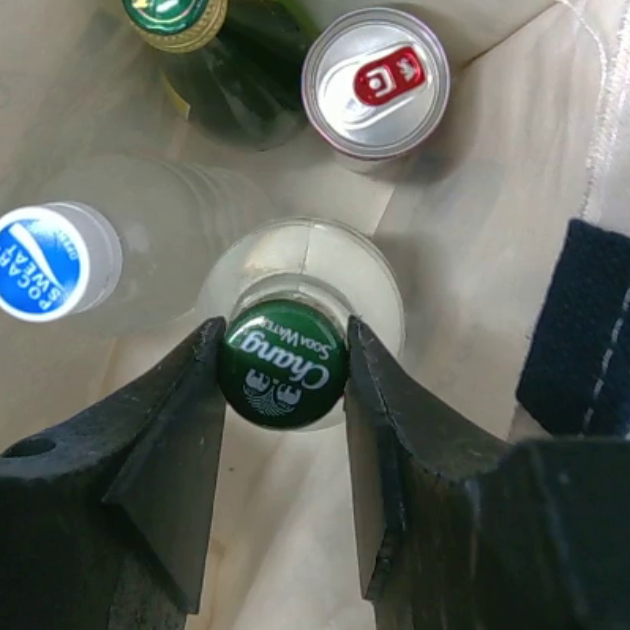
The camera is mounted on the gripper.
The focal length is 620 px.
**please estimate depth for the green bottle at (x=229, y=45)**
about 20.9 centimeters

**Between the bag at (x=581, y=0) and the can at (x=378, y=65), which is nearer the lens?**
the bag

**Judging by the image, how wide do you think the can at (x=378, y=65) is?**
about 5.2 centimeters

